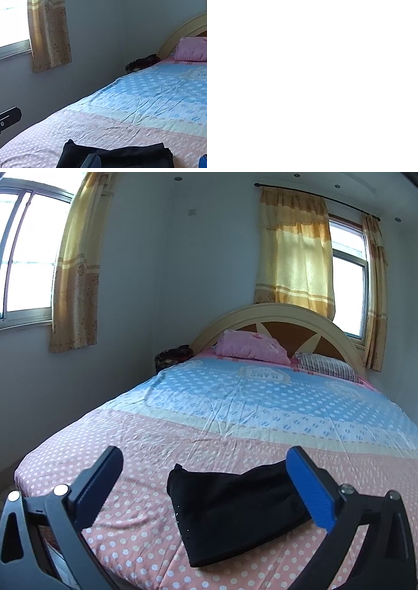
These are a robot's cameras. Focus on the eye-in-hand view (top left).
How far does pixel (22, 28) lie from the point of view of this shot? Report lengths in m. 1.467
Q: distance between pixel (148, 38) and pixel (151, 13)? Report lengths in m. 0.323
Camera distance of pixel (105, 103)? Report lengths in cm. 80.3
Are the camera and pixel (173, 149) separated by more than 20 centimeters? Yes
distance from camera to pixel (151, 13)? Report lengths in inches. 79.5
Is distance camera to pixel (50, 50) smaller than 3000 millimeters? Yes
